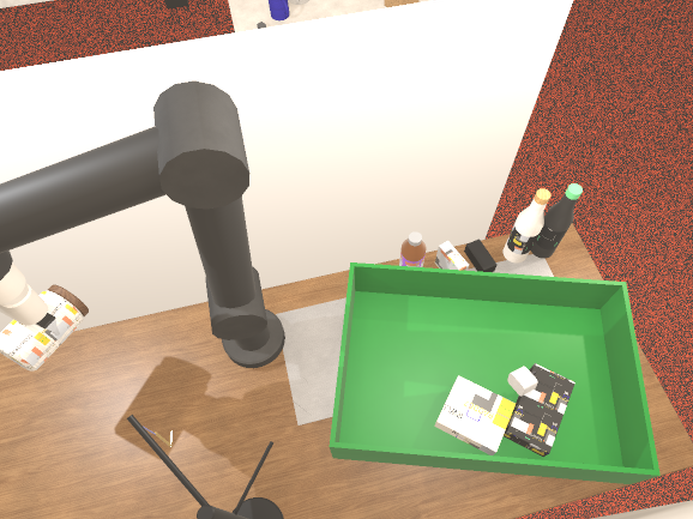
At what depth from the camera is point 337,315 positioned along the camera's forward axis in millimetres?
1186

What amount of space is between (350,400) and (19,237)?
0.68 m

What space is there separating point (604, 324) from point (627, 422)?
23.7cm

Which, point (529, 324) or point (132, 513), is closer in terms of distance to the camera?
point (132, 513)

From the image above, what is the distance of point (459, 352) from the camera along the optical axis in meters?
1.12

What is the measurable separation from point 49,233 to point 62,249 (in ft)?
2.86

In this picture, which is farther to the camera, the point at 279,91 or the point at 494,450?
the point at 279,91

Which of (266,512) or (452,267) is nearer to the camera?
(266,512)

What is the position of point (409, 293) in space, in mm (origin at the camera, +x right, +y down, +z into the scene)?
(151, 82, 1198)

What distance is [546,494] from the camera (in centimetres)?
96.5

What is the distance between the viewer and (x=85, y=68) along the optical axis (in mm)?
1030

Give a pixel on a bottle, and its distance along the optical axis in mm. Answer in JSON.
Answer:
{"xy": [413, 251], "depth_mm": 1140}

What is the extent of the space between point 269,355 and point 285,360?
0.154 feet

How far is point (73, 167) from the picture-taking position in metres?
0.64

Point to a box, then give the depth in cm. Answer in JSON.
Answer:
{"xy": [475, 415], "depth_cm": 100.9}

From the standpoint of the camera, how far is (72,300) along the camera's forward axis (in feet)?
2.99

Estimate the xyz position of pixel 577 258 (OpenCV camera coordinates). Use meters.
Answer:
(0.578, -0.002, 1.248)

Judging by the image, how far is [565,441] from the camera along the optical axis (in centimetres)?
101.4

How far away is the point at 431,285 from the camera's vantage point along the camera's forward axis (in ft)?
3.80
